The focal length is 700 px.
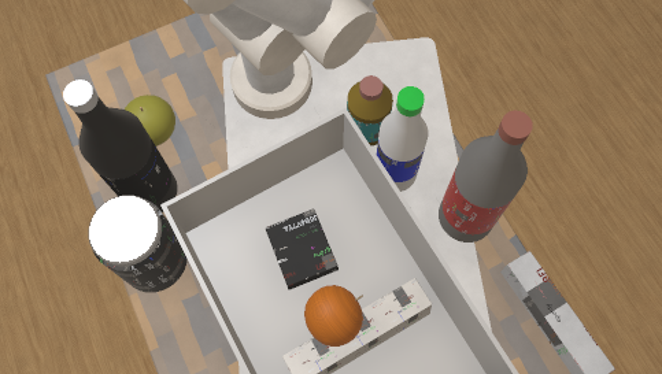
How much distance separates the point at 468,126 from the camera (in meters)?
2.012

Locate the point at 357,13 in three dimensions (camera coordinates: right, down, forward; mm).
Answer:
(31, -206, 821)

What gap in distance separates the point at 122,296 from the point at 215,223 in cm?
99.9

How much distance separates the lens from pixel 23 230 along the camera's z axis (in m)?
1.922

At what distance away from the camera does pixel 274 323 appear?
923 millimetres

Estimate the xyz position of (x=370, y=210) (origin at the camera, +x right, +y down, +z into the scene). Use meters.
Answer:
(0.055, 0.032, 0.973)

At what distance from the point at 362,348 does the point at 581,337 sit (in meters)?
0.267

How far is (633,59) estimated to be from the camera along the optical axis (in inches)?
81.88

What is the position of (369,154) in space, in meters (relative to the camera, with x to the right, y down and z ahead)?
(0.048, -0.041, 0.880)

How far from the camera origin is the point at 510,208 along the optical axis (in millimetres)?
1929

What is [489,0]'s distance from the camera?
2.154 meters

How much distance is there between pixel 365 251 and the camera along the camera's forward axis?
954 mm

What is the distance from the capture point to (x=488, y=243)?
961 mm

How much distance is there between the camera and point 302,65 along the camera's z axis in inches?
39.93

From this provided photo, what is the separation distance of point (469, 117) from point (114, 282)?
42.50 inches
